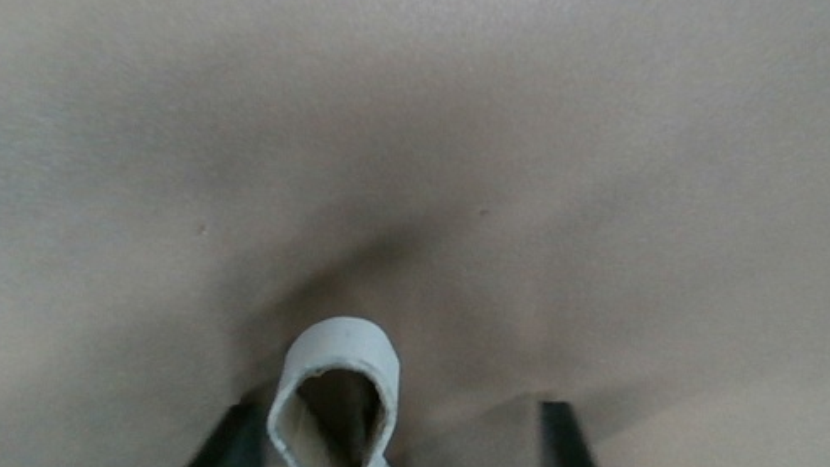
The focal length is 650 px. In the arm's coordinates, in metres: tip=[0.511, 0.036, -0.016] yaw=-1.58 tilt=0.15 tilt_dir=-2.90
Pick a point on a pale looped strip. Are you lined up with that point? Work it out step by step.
Pale looped strip: at (344, 442)
Spot straight below the gripper: (400, 428)
Error right in the image: about -0.012 m
Error up in the image: about 0.005 m (as if seen from straight overhead; perspective puts the point's pixel below the landing spot)
Image right, in the arm's axes = (cos(yaw), sin(yaw)) = (cos(-1.58), sin(-1.58)) = (-0.009, -1.000)
Image up, in the arm's axes = (-sin(yaw), cos(yaw)) = (1.000, -0.009)
Move = error right * image right + error up * image up = -0.012 * (-0.009, -1.000) + 0.005 * (1.000, -0.009) = (0.005, 0.012) m
Target = tip + move = (0.511, 0.036) + (0.005, 0.012) = (0.516, 0.048) m
Length of the move = sqrt(0.005^2 + 0.012^2) = 0.013 m
Lined up (within 0.02 m)? 0.013 < 0.02, so yes
